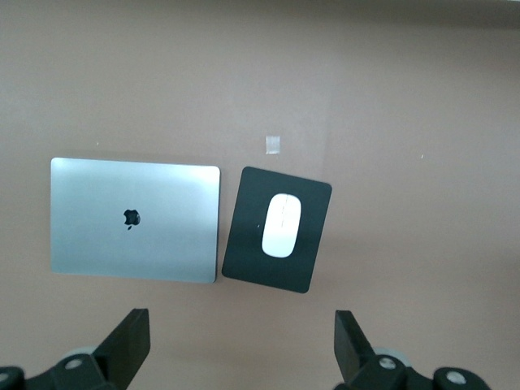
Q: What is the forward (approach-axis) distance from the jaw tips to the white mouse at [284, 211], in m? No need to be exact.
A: Roughly 0.40 m ahead of the tips.
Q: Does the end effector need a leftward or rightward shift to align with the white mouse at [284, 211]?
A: It's right for the white mouse at [284, 211].
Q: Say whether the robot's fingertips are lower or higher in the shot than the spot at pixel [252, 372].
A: The robot's fingertips are higher in the shot.
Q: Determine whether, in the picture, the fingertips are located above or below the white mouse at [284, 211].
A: In the picture, the fingertips are below the white mouse at [284, 211].
